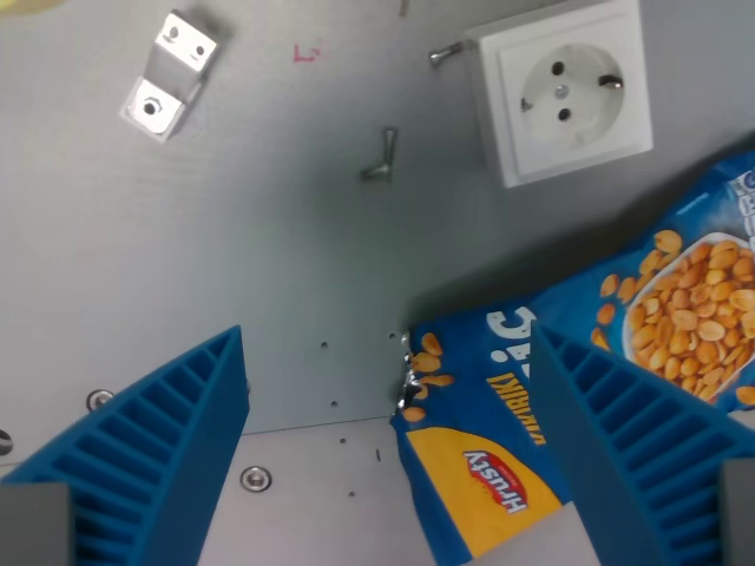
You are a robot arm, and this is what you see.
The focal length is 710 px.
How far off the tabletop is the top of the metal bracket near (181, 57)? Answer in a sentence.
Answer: The top of the metal bracket near (181, 57) is 1.1 inches above the tabletop.
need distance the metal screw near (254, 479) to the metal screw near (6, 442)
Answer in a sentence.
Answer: From the metal screw near (254, 479) to the metal screw near (6, 442) it is 5.4 inches.
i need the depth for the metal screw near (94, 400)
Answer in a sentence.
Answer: By my estimate, the metal screw near (94, 400) is 15.2 inches from the camera.
